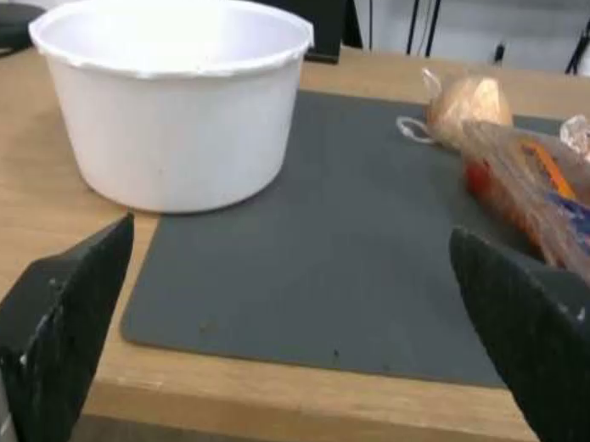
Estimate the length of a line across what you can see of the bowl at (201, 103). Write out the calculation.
True span ≈ 17.8 cm
Endpoints: (59, 103), (295, 103)
Span in pixels = 295 − 59 = 236 px
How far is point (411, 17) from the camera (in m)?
2.766
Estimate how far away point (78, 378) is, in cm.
9.3
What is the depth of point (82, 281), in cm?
9.4
